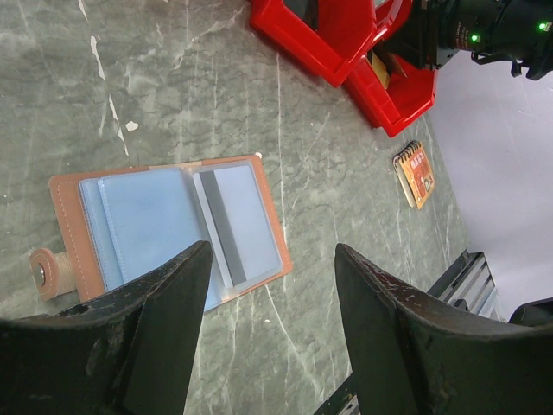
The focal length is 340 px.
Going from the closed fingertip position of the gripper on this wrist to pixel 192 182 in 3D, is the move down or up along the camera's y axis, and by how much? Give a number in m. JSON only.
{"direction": "up", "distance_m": 0.037}

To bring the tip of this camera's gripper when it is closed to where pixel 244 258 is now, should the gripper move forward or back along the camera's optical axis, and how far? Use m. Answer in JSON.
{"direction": "forward", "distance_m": 0.104}

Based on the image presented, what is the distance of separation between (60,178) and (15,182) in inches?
0.81

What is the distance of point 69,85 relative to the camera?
205 millimetres

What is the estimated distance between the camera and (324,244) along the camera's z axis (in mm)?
338

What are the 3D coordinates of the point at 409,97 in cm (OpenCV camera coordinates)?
(18.4, -15.5, 46.3)

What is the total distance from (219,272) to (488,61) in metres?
0.358

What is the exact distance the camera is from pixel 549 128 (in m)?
0.565

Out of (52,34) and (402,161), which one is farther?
(402,161)

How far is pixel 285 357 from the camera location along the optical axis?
10.71 inches

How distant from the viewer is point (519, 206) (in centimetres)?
61.8

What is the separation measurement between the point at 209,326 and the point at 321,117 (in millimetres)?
262

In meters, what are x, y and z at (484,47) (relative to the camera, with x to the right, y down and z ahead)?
(0.218, -0.170, 0.349)

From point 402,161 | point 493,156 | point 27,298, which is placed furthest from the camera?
point 493,156

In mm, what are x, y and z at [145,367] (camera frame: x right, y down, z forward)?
(-29, 36, 76)

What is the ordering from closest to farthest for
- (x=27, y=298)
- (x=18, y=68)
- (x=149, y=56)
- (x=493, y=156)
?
(x=27, y=298) < (x=18, y=68) < (x=149, y=56) < (x=493, y=156)

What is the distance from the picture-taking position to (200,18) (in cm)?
29.2

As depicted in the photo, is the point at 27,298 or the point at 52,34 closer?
the point at 27,298

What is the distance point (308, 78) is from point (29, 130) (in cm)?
28.6

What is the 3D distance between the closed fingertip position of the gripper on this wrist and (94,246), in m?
0.109

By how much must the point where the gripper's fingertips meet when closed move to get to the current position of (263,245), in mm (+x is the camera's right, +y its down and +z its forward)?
(-11, 10, 119)

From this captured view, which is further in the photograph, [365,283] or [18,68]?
[18,68]

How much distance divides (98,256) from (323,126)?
0.909 feet

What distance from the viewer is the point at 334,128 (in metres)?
0.402

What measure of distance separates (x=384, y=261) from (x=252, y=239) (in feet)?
0.699

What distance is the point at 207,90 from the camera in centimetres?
28.0

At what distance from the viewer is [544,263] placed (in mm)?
615
